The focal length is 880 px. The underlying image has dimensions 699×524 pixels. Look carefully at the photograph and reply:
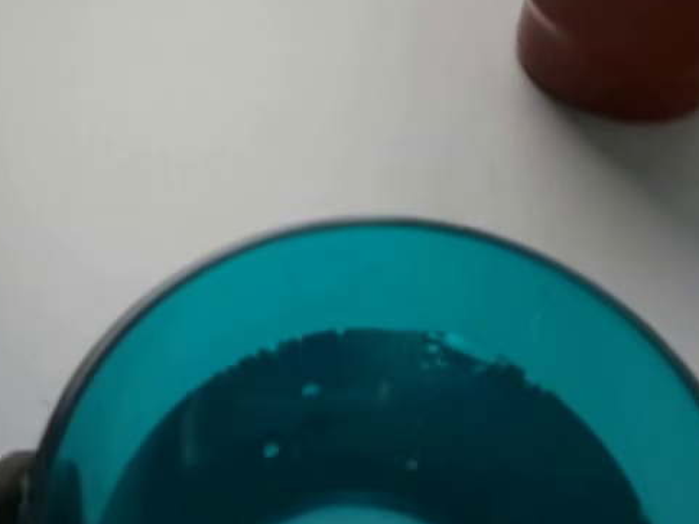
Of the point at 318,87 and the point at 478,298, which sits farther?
the point at 318,87

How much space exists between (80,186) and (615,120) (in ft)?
0.506

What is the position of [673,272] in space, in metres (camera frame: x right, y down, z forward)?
(0.084, 0.003, 0.228)

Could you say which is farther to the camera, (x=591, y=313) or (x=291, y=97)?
(x=291, y=97)

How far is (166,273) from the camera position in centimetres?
21.5

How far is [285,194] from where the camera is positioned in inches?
9.21

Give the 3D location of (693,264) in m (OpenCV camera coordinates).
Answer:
(0.090, 0.001, 0.230)

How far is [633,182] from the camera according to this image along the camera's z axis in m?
0.247

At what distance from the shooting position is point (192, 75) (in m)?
0.261

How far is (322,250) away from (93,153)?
151 millimetres

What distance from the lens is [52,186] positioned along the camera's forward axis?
0.754 feet

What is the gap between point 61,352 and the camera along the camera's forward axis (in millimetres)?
200

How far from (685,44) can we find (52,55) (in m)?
0.179

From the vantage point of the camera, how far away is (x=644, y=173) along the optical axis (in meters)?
0.249

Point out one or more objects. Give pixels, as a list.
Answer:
- cup (386,452)

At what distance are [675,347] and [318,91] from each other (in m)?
0.123

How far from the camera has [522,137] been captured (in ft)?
0.835
